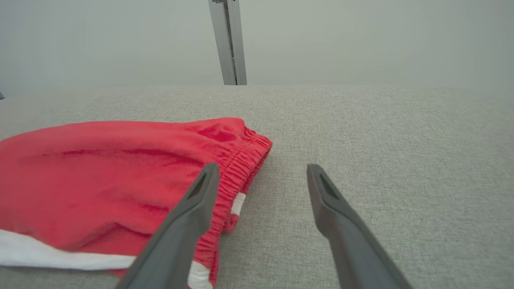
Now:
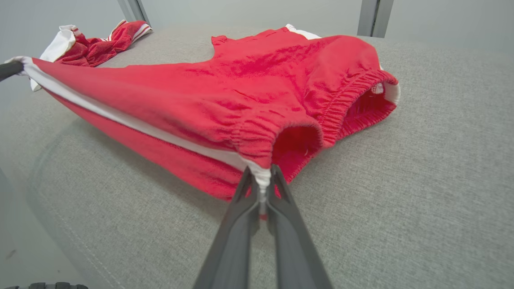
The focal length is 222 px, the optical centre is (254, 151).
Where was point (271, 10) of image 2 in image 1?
[137, 63]
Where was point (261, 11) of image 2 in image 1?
[127, 66]
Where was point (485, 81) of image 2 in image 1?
[294, 121]
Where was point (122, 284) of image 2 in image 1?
out of view
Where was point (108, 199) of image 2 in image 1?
out of view
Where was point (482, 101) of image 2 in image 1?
[287, 144]
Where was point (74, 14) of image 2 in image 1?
out of view
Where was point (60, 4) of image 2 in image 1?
out of view
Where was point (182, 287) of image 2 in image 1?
out of view
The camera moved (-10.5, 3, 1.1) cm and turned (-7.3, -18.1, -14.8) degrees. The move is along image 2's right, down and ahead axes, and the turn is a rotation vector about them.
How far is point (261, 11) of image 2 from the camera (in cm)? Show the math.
Same point in image 1: (127, 66)
Lens distortion: small
With the camera's turn undone = (127, 66) rotated by (7.3, 18.1, 14.8) degrees = (230, 23)
Shift in x = 230 - 261 = -31 px
Pixels from centre = 230 - 254 = -24 px
Depth = (focal length × move right - pixels from centre × move ahead) / shift = (222 × (-10.5) - (-24) × 1.1) / (-31) = (-2331 - (-26.4)) / (-31) = -2304.6 / (-31) = 74.3 cm
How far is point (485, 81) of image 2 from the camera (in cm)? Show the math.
Same point in image 1: (294, 121)
Lens distortion: too large to triangulate
Depth ≈ 22.6 cm
